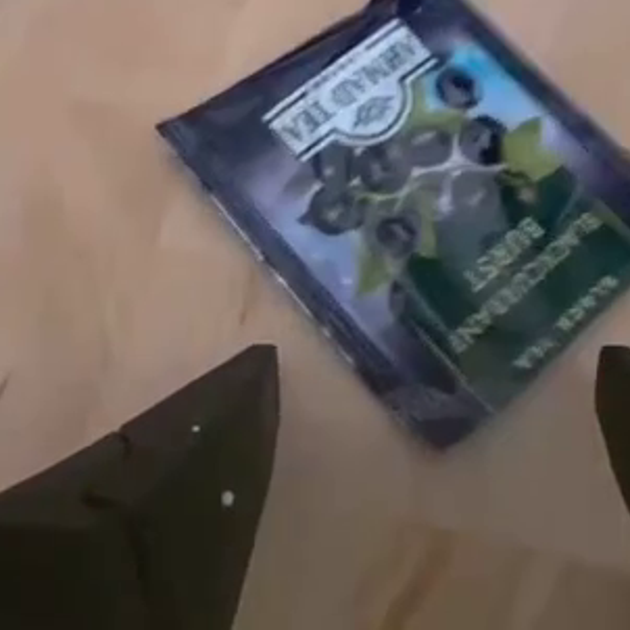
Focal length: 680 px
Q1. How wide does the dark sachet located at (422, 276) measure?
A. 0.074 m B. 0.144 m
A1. A

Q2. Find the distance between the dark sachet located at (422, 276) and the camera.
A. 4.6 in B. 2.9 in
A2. A

